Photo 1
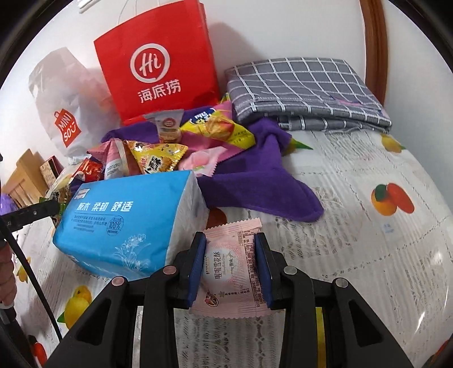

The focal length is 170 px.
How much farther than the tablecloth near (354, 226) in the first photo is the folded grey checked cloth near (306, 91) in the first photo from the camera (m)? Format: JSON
{"answer_m": 0.130}

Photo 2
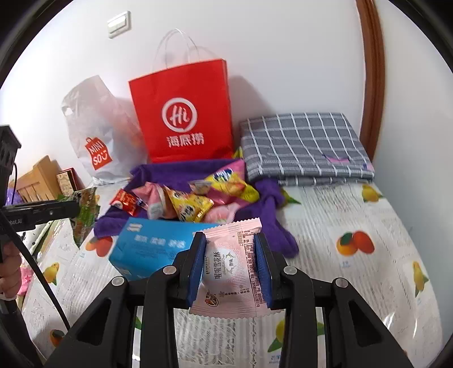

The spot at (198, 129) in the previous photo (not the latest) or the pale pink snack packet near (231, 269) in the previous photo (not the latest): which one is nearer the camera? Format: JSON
{"answer": "pale pink snack packet near (231, 269) in the previous photo (not the latest)"}

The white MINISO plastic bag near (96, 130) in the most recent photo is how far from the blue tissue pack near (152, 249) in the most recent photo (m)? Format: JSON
{"answer_m": 0.363}

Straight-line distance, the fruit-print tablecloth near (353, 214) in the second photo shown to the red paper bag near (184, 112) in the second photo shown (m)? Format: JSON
{"answer_m": 0.422}

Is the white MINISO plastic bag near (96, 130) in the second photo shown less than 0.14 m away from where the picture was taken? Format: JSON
{"answer": false}

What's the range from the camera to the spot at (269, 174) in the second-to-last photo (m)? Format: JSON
{"answer_m": 0.148}

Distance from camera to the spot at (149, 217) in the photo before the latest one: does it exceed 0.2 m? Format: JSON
{"answer": false}

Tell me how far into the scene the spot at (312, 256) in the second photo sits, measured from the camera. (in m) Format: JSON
{"answer_m": 0.232}

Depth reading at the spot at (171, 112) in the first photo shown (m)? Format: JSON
{"answer_m": 0.147}

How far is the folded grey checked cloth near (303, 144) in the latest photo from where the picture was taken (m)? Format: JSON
{"answer_m": 0.402}

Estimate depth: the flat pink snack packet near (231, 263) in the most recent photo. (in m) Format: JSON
{"answer_m": 0.103}

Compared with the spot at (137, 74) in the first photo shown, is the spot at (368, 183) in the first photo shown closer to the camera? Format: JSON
{"answer": true}

